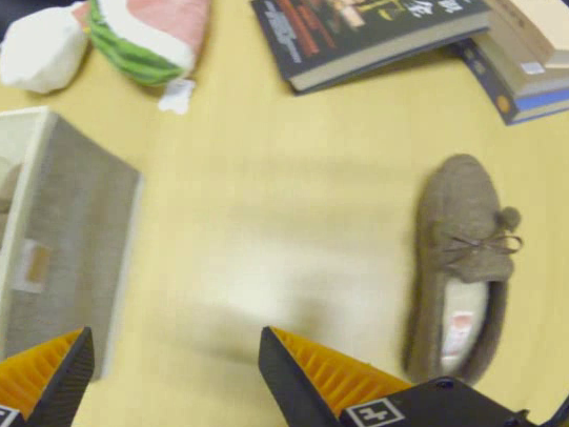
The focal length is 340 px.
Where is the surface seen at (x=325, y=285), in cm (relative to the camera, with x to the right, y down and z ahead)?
(4.1, 7.6, 30.8)

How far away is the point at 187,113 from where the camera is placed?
1.223ft

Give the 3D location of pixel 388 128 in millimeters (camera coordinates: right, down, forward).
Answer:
(120, -101, 354)

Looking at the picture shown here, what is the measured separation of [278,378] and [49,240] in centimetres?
19.6

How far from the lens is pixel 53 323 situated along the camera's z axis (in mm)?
208

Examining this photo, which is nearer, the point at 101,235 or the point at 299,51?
the point at 101,235

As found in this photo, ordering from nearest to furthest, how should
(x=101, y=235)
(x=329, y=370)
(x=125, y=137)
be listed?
(x=329, y=370), (x=101, y=235), (x=125, y=137)

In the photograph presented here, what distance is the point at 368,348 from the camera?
11.27 inches

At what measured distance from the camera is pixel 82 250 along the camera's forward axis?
0.25m

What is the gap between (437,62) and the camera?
37.8 centimetres

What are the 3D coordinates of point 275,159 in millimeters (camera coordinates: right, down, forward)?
(-9, -64, 349)

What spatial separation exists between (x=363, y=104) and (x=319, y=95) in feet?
0.17

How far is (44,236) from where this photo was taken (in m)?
0.20

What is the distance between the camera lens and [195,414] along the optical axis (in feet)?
0.90

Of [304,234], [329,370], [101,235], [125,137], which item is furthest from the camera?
[125,137]

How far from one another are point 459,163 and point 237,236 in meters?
0.23

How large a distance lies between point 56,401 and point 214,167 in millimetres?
305

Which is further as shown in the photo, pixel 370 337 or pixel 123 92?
pixel 123 92

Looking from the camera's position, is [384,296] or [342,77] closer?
[384,296]

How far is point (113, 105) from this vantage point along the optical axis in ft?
1.26

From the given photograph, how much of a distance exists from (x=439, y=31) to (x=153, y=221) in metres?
0.39

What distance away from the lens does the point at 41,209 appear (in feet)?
0.64

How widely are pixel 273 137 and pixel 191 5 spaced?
0.690 feet
